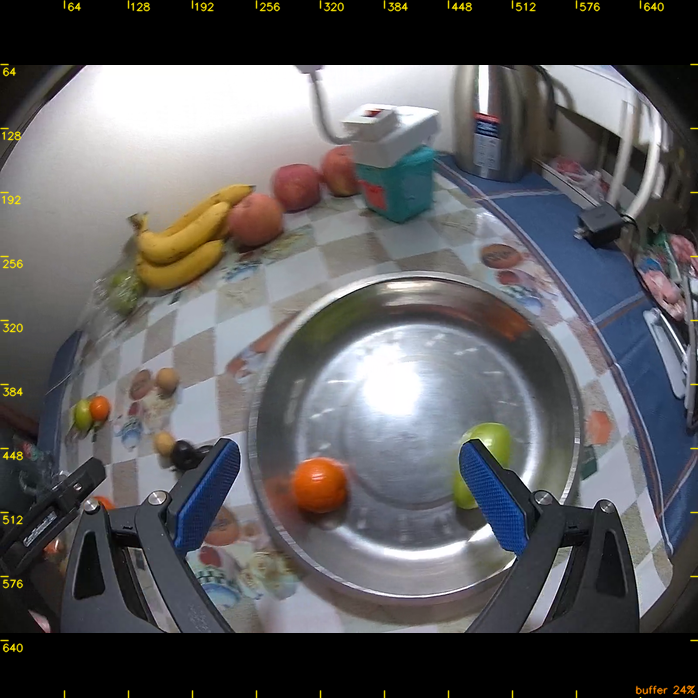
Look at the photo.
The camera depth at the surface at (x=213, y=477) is 0.081 meters.
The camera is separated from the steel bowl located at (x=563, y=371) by 0.142 meters.
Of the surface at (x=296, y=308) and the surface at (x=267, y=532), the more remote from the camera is the surface at (x=296, y=308).
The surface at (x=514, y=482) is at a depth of 0.072 meters.
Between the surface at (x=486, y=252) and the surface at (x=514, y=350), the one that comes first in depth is the surface at (x=514, y=350).
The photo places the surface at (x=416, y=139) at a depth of 0.195 meters.
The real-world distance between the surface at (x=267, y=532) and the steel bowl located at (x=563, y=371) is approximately 0.246 meters.
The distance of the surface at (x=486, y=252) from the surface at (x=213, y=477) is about 0.296 meters.
